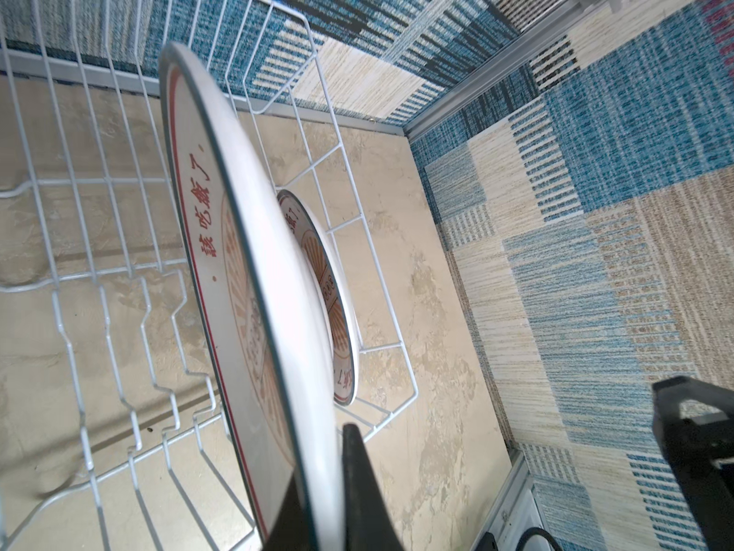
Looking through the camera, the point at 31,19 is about 239 mm away.
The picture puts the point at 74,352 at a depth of 234 mm.
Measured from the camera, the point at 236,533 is 294 mm away.
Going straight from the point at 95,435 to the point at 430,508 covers 462 mm.
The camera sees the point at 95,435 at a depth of 234 mm.
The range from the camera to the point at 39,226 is 232 mm.
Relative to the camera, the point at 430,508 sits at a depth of 495 mm.
